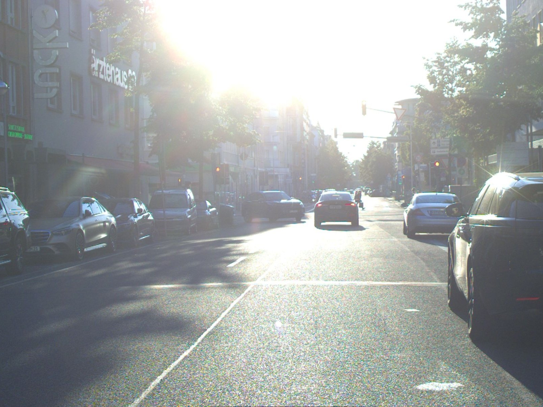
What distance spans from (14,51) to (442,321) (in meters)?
25.9

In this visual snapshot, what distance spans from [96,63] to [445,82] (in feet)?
64.7

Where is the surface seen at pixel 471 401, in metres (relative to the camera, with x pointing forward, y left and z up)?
(8.32, -1.43, -1.41)

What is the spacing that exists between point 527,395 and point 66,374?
3873 mm

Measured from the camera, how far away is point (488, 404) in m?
8.28

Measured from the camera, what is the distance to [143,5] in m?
39.0

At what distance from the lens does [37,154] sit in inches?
1333

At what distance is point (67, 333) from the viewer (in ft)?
41.3

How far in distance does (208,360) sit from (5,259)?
12.4 meters

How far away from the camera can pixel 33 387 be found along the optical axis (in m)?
9.18

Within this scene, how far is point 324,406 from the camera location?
8.16 meters

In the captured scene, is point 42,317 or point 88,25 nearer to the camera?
point 42,317

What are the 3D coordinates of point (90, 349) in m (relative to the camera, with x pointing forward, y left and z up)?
(11.17, 1.73, -1.39)

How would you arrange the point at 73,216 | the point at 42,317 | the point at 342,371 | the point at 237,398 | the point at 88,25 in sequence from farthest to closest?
the point at 88,25, the point at 73,216, the point at 42,317, the point at 342,371, the point at 237,398

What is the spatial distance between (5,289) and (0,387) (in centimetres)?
1026

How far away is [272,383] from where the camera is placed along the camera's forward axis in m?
9.13

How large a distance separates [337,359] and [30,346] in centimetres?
333

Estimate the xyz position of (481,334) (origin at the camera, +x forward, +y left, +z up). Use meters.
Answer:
(11.24, -2.03, -1.26)

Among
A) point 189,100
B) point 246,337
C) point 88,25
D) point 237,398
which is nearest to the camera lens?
point 237,398

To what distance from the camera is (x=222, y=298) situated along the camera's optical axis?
51.5 ft

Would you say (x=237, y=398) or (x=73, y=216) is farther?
(x=73, y=216)

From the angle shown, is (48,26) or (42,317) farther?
(48,26)

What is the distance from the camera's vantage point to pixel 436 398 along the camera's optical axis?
8505 mm
